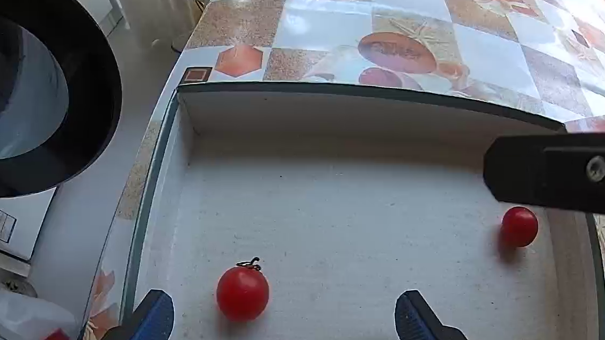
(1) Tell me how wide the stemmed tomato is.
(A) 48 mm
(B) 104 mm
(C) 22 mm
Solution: C
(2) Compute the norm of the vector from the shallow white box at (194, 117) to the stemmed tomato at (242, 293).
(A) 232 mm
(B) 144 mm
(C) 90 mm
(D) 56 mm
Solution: C
